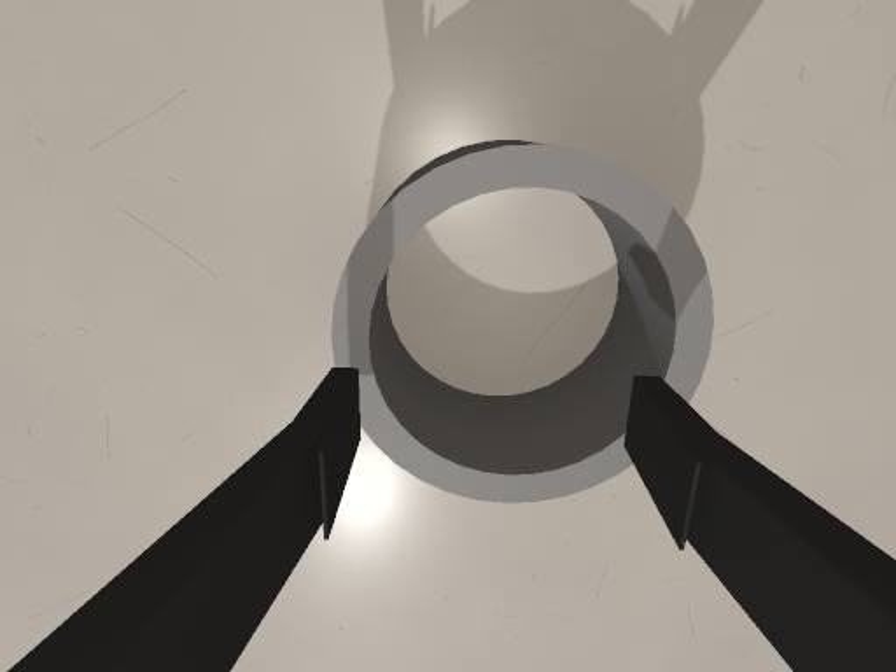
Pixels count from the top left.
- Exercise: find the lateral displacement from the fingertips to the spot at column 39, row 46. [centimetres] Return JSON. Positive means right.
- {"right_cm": -13}
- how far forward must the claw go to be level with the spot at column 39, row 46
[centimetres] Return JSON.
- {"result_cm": 6}
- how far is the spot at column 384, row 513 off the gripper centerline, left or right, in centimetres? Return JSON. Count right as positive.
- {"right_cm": -4}
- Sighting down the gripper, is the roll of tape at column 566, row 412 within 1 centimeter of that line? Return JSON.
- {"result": false}
